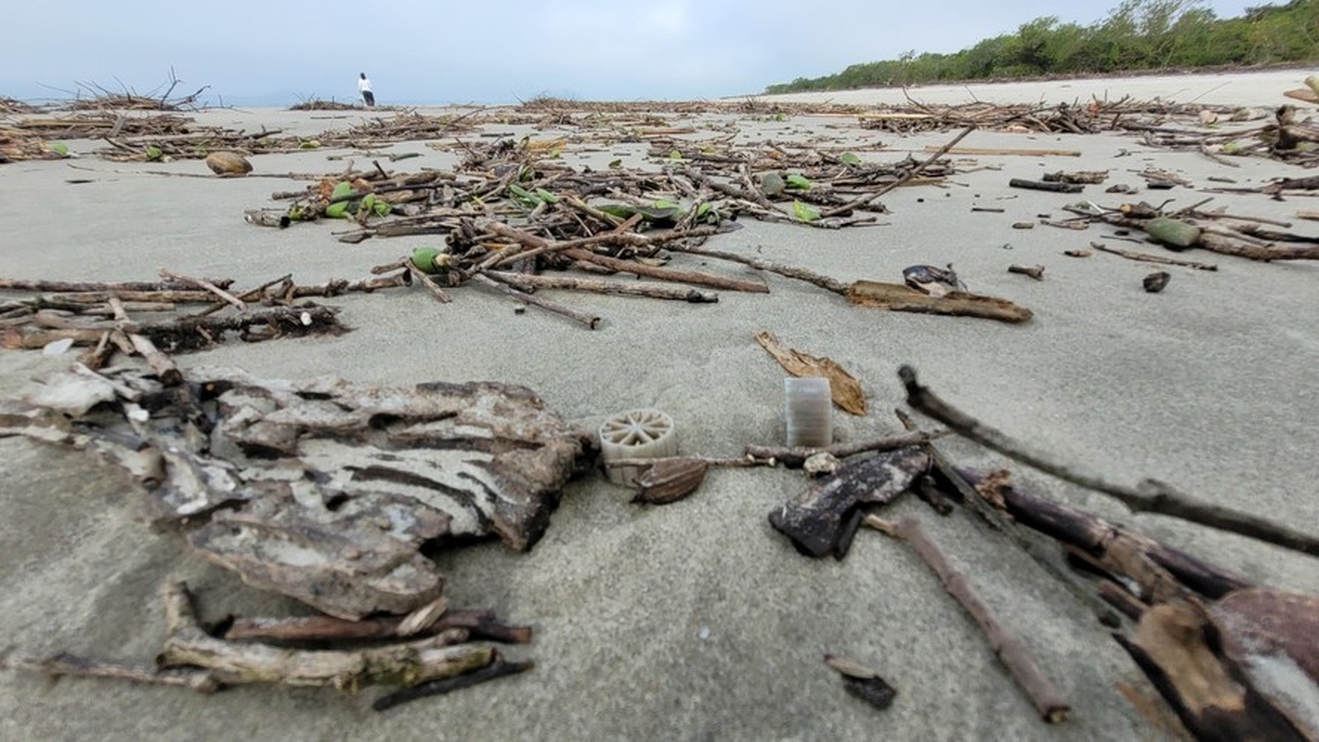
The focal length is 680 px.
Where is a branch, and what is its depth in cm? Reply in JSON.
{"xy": [982, 618], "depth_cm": 14.5}
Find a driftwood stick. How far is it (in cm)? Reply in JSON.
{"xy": [314, 661], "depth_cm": 13.4}
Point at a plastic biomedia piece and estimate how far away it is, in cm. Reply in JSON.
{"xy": [636, 441], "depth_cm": 19.2}
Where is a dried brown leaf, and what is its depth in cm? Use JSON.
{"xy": [819, 368], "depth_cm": 24.7}
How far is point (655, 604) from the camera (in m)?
0.157
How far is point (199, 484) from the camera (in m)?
0.167
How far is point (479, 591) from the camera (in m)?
0.158
